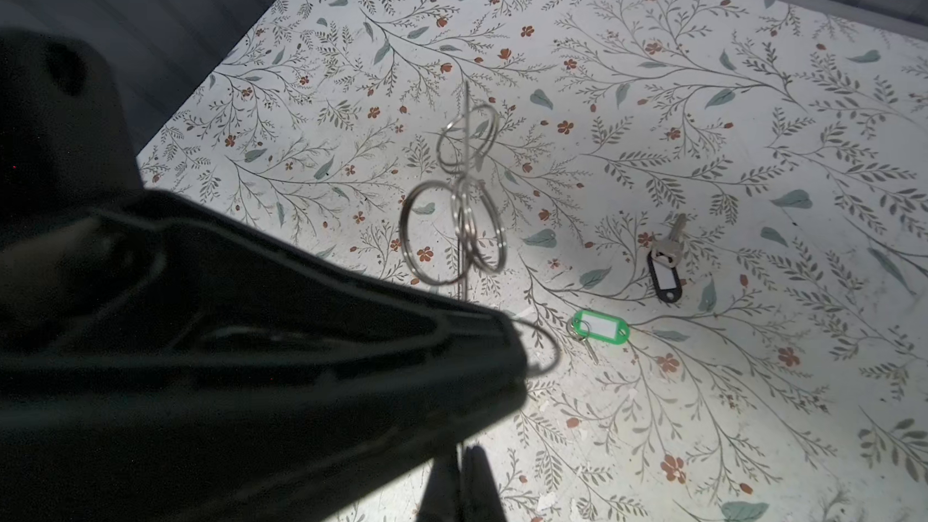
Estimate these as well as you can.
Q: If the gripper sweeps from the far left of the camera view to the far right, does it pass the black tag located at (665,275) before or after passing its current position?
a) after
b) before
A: a
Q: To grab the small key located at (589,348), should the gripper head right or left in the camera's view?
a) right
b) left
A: a
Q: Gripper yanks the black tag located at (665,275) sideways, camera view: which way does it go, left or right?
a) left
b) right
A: a
